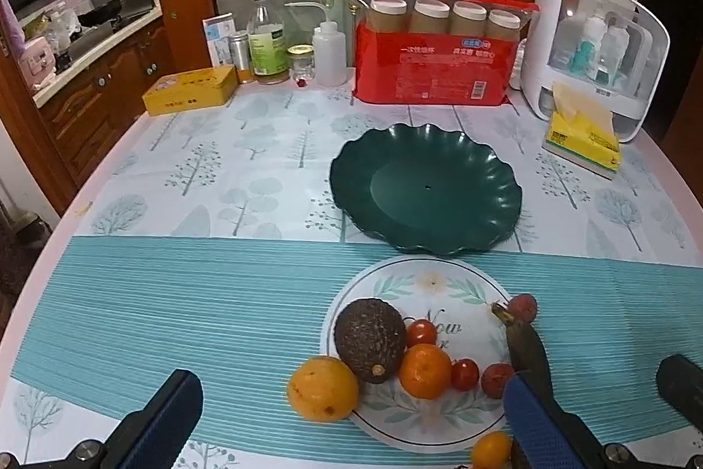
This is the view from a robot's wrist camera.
Compared with the dark green scalloped plate at <427, 186>, is the avocado at <368, 338> closer to the camera or farther from it?

Closer.

is the avocado at <368, 338> down or up from the dark green scalloped plate at <427, 186> in the photo? one word answer

Down.

Is the avocado at <368, 338> less than 40 millimeters wide from edge to edge?

No.

